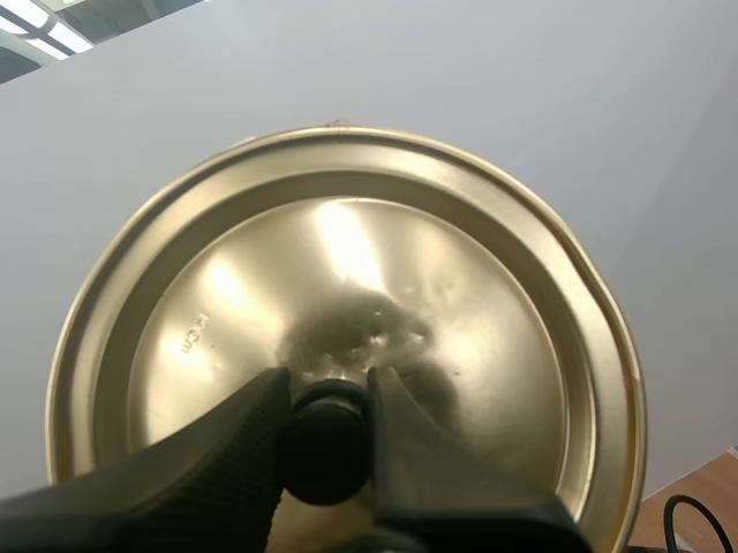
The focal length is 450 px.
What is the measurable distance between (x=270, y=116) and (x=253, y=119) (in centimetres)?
1.6

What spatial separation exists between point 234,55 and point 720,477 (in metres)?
0.818

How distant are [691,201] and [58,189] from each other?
69.0cm

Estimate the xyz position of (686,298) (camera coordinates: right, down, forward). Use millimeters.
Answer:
(403, 31, 578)

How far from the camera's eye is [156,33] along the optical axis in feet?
1.284

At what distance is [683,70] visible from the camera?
50.1 centimetres

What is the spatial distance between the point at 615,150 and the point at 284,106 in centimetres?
36.9

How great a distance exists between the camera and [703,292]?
22.91 inches

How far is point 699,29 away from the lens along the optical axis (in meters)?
0.494

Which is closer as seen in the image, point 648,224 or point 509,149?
point 509,149

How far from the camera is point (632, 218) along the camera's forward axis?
1.748 ft

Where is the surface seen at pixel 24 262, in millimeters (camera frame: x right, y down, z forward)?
(-327, -12, 412)

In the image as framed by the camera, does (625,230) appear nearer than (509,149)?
No

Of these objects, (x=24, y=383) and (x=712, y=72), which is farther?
(x=712, y=72)

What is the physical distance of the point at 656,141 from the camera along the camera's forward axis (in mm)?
515

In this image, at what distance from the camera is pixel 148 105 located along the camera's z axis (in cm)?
40.1

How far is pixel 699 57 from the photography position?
50.1 cm

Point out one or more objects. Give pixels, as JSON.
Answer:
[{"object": "golden lid", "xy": [461, 288]}, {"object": "tiny stamp", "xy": [193, 331]}]
